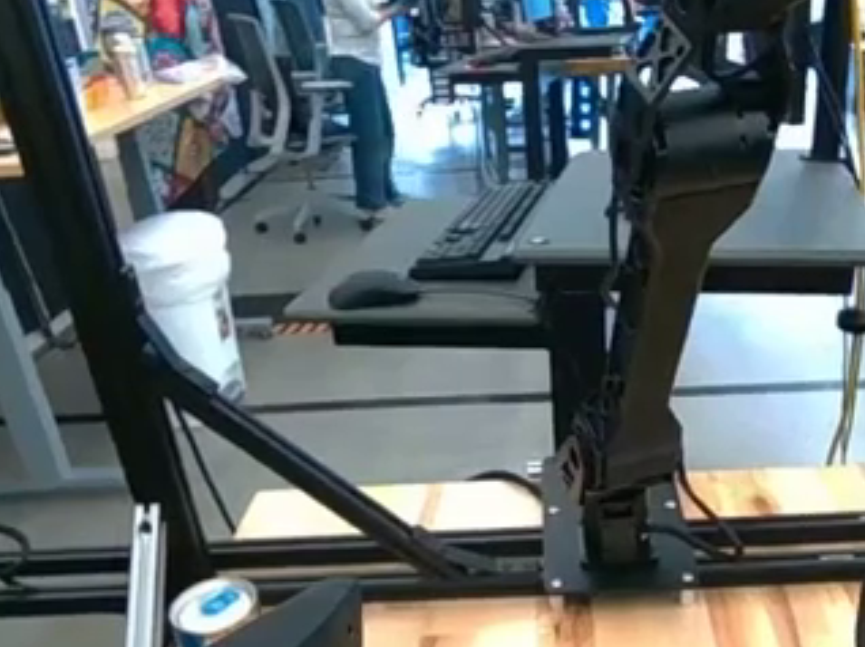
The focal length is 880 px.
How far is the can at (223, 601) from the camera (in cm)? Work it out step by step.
True size ≈ 5.3 cm
Edges: (175, 632), (251, 585)
Apparent size = sqrt((251 - 175)^2 + (632 - 585)^2) = 89 px
Distance from the camera = focal length * true size / apparent size = 880 * 5.3 / 89 = 52.4 cm
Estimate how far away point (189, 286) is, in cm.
277.5
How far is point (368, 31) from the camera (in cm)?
428.2
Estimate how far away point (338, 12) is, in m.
4.253
